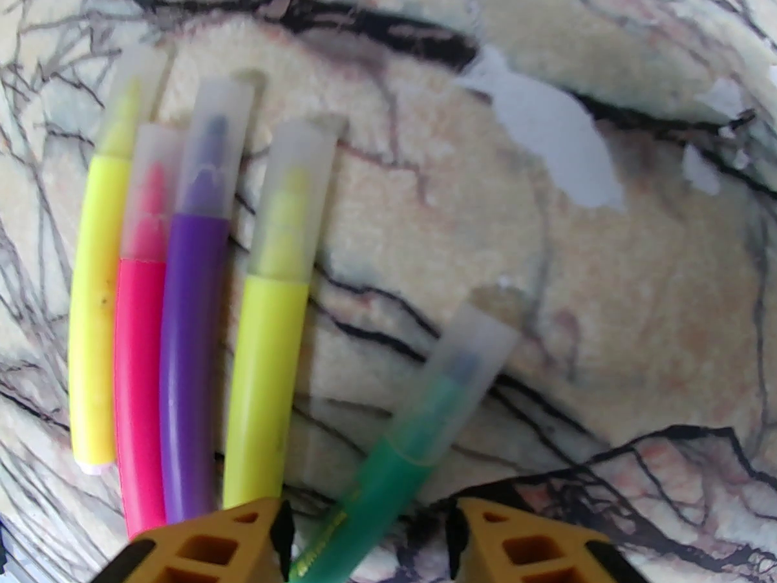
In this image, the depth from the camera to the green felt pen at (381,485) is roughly 9.1 centimetres.
